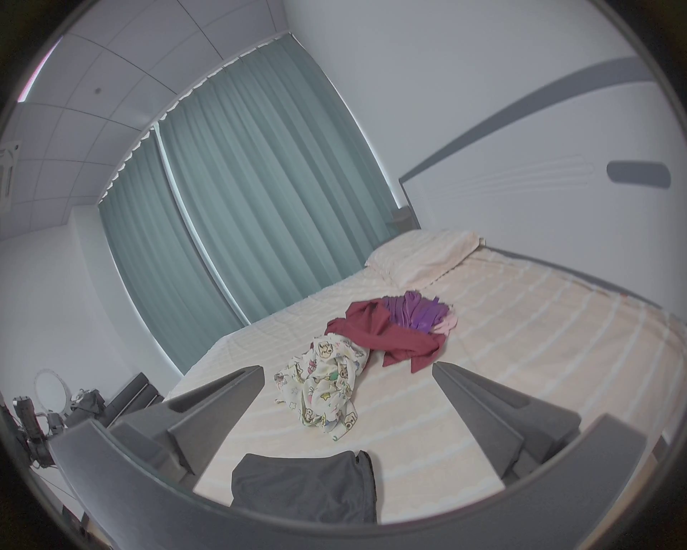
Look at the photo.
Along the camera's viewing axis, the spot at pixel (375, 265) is 1.134 m out.
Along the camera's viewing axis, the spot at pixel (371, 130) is 1.146 m out.
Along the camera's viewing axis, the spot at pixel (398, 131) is 0.840 m out.
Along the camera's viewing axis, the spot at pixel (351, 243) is 1.620 m out.
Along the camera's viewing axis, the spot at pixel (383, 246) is 1.198 m out.
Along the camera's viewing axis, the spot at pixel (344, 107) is 1.262 m out.
